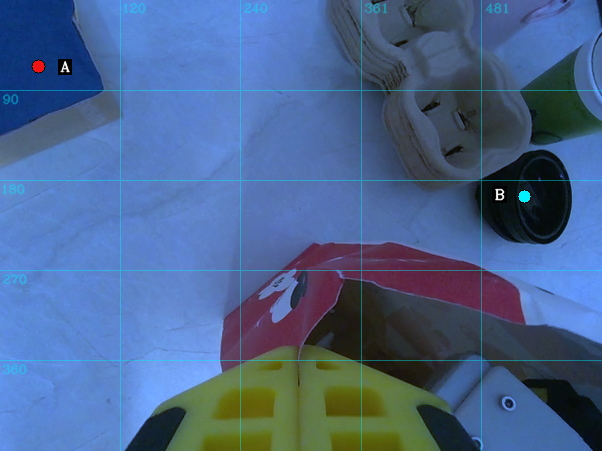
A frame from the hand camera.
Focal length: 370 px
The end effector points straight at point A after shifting 19.4 centimeters to the left and 6.0 centimeters up.
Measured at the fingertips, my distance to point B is 36.0 centimeters.
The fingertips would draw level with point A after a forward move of 23.2 centimeters.
